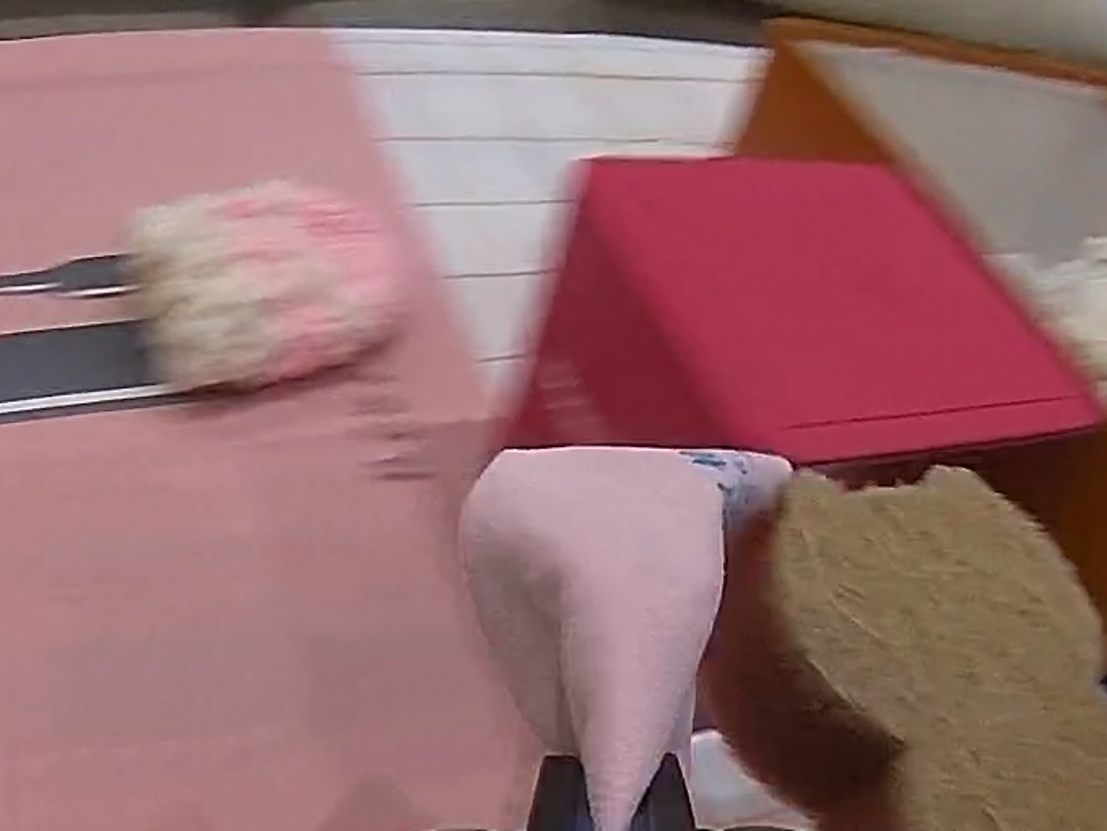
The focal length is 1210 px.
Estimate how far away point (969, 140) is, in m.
0.518
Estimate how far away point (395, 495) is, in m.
0.380
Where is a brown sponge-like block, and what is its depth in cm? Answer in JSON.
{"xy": [902, 670], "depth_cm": 19.3}
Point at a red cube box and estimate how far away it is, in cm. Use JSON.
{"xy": [802, 309], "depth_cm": 30.3}
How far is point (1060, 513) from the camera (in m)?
0.335
